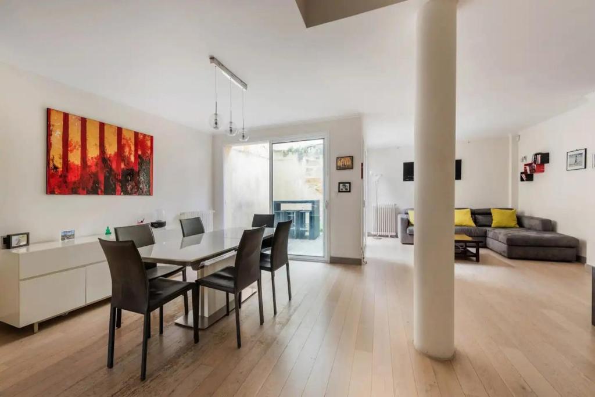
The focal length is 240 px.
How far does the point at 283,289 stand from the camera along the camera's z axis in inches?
120

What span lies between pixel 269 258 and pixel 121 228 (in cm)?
157

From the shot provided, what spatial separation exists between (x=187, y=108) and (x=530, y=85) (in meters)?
4.84

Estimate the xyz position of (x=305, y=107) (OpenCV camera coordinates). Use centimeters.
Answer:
(13, -145, 375)

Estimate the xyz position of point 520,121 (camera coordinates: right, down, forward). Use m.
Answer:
(4.45, -1.53, 4.69)

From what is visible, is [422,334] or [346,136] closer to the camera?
[422,334]

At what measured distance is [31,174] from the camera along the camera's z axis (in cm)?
257

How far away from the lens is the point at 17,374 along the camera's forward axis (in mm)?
1621

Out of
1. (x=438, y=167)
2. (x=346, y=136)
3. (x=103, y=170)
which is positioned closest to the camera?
(x=438, y=167)

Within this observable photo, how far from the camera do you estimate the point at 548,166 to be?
15.3 feet

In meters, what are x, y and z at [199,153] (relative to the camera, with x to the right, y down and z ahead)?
(-2.06, -0.94, 4.92)

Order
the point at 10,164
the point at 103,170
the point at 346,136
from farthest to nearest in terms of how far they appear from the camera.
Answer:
the point at 346,136, the point at 103,170, the point at 10,164

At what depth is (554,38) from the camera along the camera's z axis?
214cm

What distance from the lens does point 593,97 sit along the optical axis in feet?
11.1

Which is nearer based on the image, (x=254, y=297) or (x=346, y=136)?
(x=254, y=297)

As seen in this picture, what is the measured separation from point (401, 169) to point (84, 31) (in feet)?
22.4

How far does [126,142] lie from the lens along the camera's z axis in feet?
11.6

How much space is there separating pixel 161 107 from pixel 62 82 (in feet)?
3.66

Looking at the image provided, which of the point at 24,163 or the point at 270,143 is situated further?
the point at 270,143

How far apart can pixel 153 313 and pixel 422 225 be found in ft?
9.05

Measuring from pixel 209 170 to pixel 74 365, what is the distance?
13.0ft

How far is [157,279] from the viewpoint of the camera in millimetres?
2119

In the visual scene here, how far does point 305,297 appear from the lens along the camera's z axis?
9.21ft
